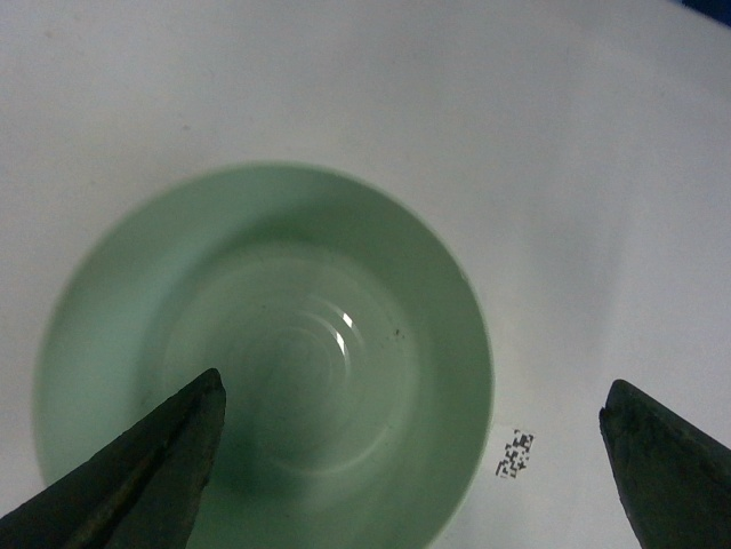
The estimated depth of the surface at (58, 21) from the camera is 7 inches.
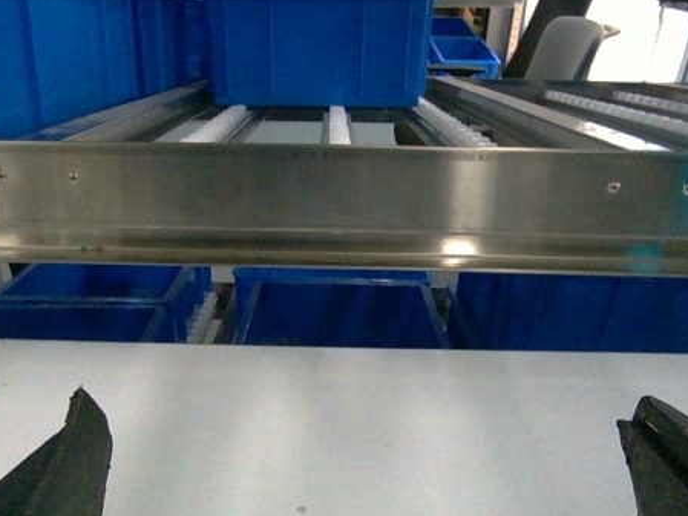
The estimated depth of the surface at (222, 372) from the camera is 20 inches.
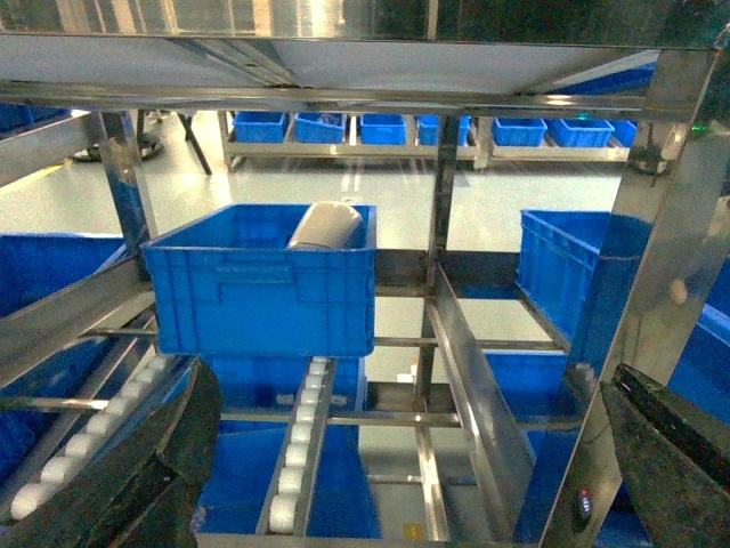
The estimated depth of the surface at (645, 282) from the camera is 8 inches.
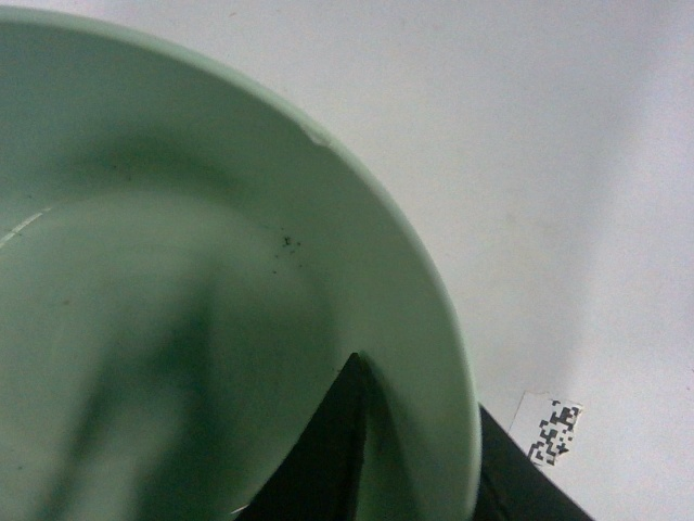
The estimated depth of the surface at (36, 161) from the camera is 4 inches.
